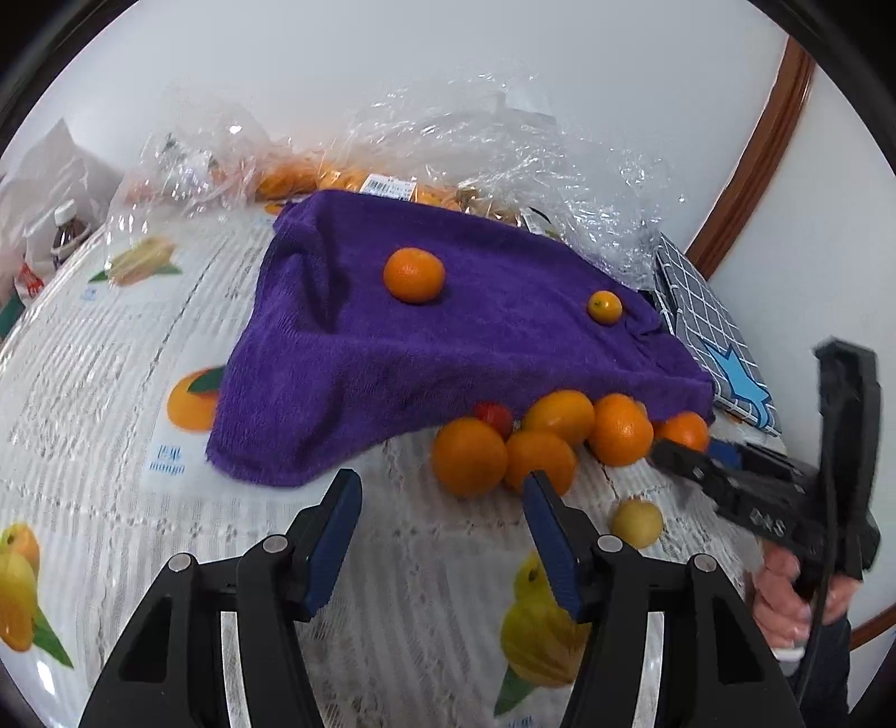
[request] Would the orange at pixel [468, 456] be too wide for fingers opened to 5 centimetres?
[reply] nope
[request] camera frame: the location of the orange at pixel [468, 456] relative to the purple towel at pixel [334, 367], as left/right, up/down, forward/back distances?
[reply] 5.1 centimetres to the right, then 3.4 centimetres down, then 0.4 centimetres forward
